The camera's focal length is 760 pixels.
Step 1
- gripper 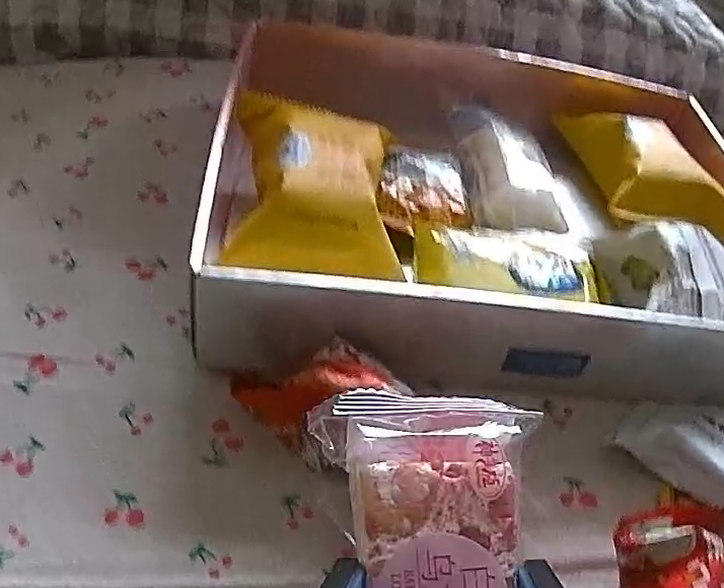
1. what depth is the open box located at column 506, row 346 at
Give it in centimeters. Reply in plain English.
Roughly 26.3 cm.
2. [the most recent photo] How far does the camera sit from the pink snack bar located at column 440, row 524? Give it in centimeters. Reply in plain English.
Roughly 14.2 cm.
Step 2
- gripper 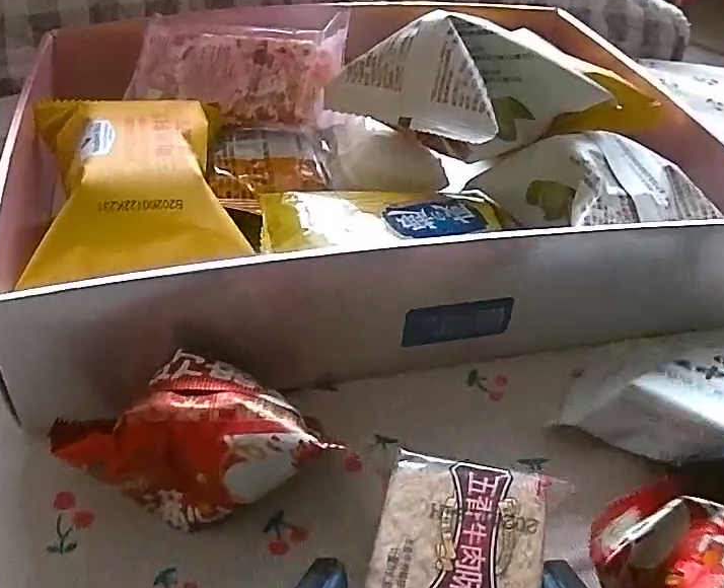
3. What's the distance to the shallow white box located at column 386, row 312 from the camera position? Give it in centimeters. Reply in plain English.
The depth is 20.2 cm.
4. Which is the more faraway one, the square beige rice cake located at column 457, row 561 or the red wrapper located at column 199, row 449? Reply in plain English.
It's the red wrapper.
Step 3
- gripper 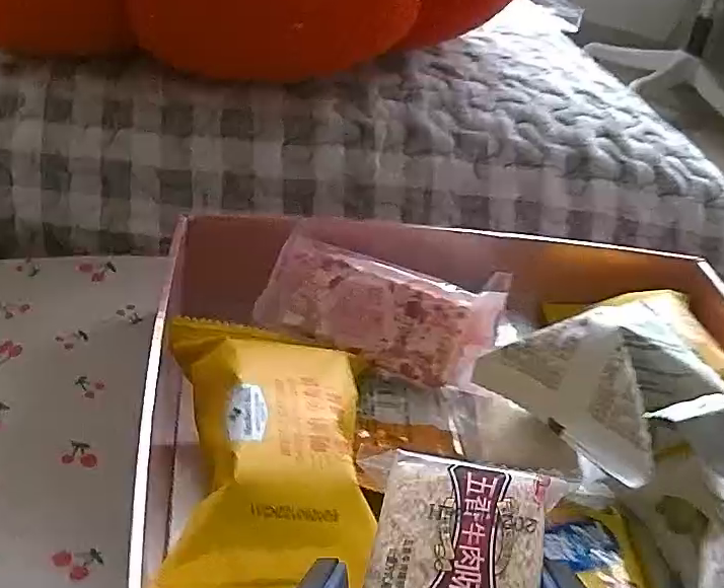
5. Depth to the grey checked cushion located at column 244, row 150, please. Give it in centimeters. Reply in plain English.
It's 37.4 cm away.
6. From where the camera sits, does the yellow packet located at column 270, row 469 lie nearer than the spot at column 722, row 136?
yep
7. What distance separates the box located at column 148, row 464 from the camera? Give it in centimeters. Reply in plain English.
Around 20.5 cm.
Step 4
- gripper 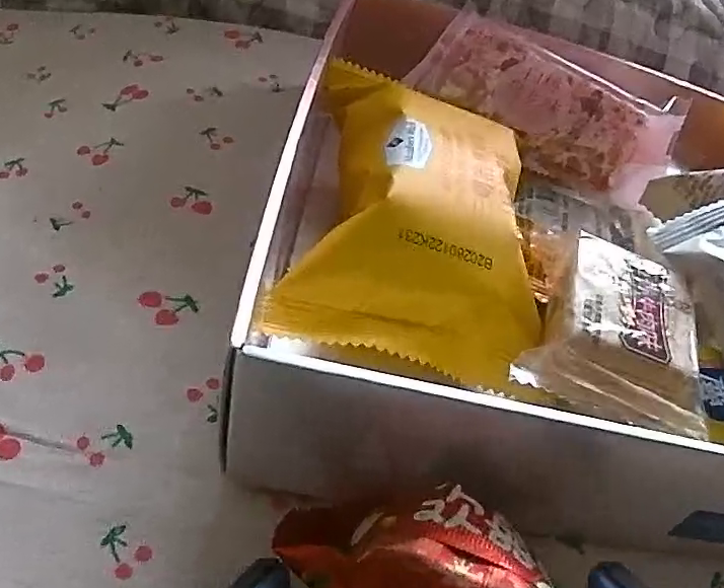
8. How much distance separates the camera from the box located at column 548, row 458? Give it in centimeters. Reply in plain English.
It's about 15.4 cm away.
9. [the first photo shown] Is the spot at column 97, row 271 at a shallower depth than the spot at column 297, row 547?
nope
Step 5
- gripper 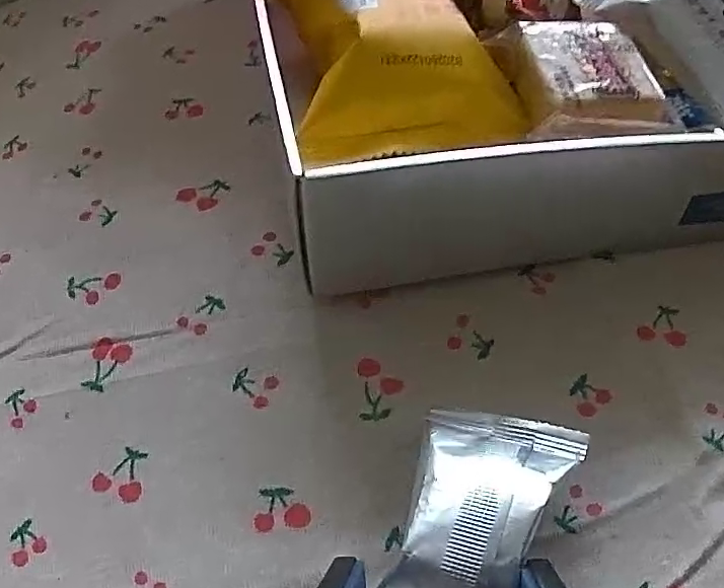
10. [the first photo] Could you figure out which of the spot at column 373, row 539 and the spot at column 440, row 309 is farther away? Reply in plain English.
The spot at column 440, row 309, by depth.
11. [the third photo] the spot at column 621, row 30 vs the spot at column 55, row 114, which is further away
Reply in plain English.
Farther: the spot at column 621, row 30
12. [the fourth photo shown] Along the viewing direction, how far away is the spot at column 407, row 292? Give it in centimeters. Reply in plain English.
Close to 18.1 cm.
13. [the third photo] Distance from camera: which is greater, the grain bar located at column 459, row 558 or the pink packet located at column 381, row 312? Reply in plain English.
I think the pink packet.
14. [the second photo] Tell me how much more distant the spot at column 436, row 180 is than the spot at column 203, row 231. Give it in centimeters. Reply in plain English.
6.7 cm, approximately.
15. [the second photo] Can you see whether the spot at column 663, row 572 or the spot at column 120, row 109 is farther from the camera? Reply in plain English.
The spot at column 120, row 109 lies farther out.
